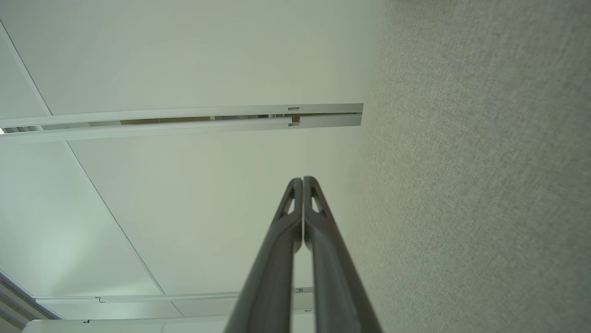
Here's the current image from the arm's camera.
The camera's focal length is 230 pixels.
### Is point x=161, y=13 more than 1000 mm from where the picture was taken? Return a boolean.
false

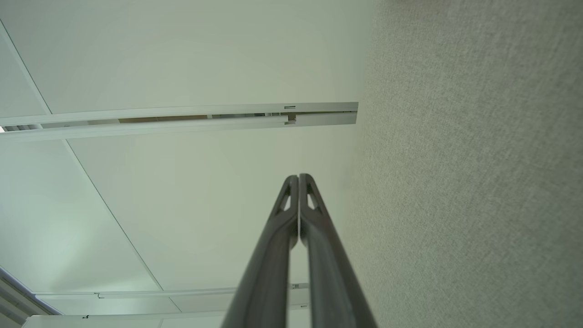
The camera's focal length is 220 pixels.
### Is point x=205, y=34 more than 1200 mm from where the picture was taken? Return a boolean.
false

